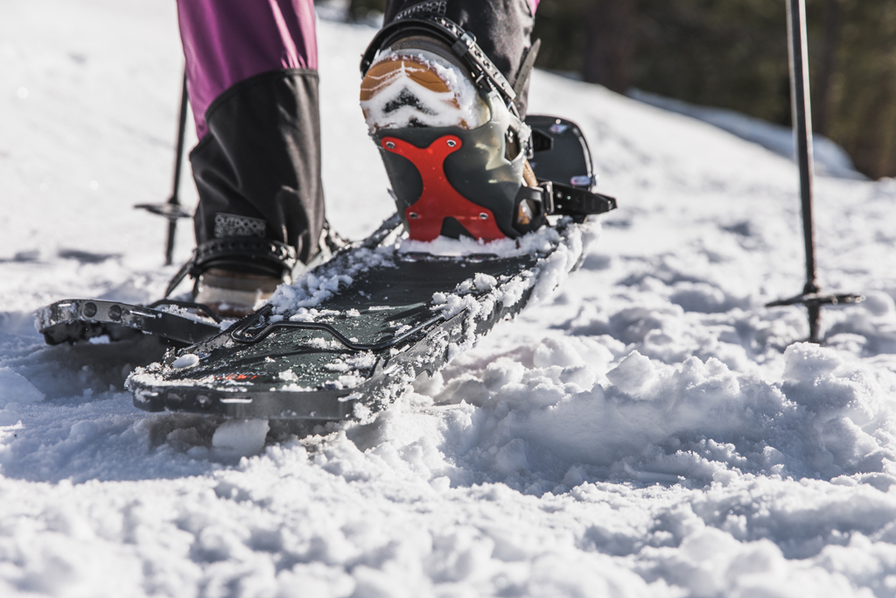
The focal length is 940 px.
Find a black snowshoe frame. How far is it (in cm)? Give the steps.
Location: (345, 321)
Edges: (129, 388), (613, 204)
Size in pixels = √((613 − 129)² + (388 − 204)²) = 518 px
True size ≈ 43.2 cm
Distance from the camera = focal length × true size / size in pixels = 940 × 43.2 / 518 = 78.4 cm
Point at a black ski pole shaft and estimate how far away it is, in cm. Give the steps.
Location: (178, 169)
Edges: (169, 263), (185, 70)
Size in pixels = √((185 − 169)² + (263 − 70)²) = 194 px
True size ≈ 26.5 cm
Distance from the camera = focal length × true size / size in pixels = 940 × 26.5 / 194 = 128.4 cm
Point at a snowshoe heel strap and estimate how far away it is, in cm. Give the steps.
Location: (238, 258)
Edges: (178, 270), (295, 252)
Size in pixels = √((295 − 178)² + (270 − 252)²) = 118 px
True size ≈ 12.0 cm
Distance from the camera = focal length × true size / size in pixels = 940 × 12.0 / 118 = 95.6 cm
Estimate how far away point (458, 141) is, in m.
0.882
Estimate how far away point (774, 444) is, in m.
0.709
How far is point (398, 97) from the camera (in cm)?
87.0
